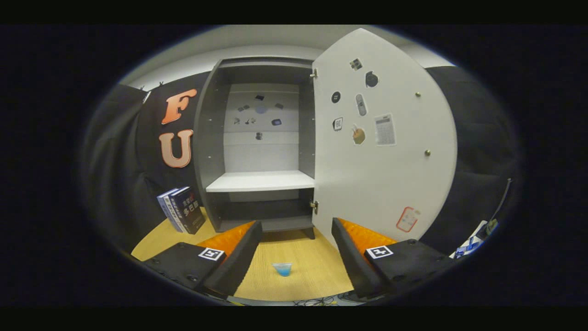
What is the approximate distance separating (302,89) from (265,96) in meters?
0.203

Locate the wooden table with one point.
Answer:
(317, 271)

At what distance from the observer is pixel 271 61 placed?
0.462m

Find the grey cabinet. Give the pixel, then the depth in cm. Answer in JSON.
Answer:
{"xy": [209, 138], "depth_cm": 45.7}

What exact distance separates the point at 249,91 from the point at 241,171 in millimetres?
491

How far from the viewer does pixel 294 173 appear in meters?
0.721

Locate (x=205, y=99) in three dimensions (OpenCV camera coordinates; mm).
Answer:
(-292, -262, 354)

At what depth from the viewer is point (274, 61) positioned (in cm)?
46.4

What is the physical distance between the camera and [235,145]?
2.265ft

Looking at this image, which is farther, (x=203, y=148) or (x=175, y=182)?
(x=175, y=182)

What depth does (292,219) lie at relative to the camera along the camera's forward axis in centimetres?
71.4

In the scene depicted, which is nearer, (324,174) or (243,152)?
(324,174)

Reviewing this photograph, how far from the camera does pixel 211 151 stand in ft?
1.595

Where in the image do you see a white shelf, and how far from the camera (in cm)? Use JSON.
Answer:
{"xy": [261, 181], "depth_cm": 56.4}

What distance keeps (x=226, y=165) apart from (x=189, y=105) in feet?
1.919

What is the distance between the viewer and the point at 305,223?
26.37 inches

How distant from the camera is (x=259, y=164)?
2.424ft

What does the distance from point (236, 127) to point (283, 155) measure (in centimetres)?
29.3

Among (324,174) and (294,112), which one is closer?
(324,174)

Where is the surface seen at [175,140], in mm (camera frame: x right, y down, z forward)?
(-802, -230, 721)
